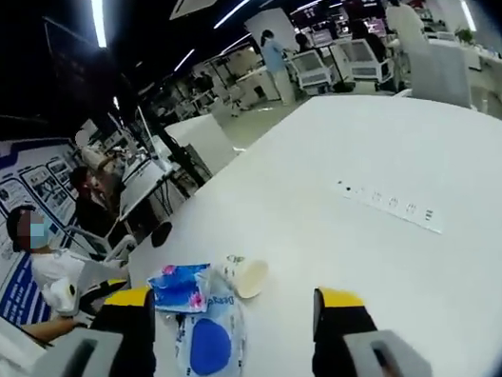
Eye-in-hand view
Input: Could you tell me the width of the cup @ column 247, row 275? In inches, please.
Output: 2.7 in wide.
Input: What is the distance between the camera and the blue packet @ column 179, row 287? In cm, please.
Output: 34.1 cm or so.
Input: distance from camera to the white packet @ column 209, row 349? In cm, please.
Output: Its depth is about 26.8 cm.
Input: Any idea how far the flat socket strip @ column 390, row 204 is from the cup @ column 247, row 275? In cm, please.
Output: 30.8 cm
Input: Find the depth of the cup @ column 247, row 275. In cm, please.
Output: Maybe 31.6 cm.
